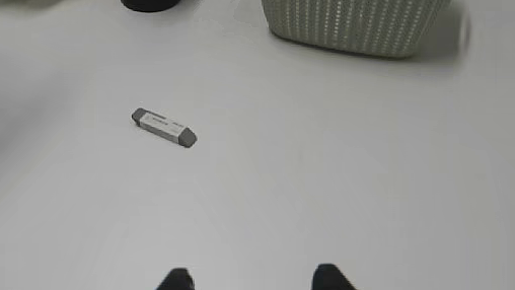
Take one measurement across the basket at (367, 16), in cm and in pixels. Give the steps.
Actual size ≈ 16.9 cm
Opposite edges: (267, 18), (435, 18)
Apparent size = 435 − 267 = 168 px
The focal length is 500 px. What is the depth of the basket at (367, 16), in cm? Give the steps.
Distance = focal length × actual size ÷ apparent size = 500 × 16.9 ÷ 168 = 50.3 cm
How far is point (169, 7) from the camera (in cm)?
57.7
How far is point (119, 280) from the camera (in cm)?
37.5
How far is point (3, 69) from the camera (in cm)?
51.3
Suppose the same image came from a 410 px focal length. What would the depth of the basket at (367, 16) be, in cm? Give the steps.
Distance = focal length × actual size ÷ apparent size = 410 × 16.9 ÷ 168 = 41.2 cm
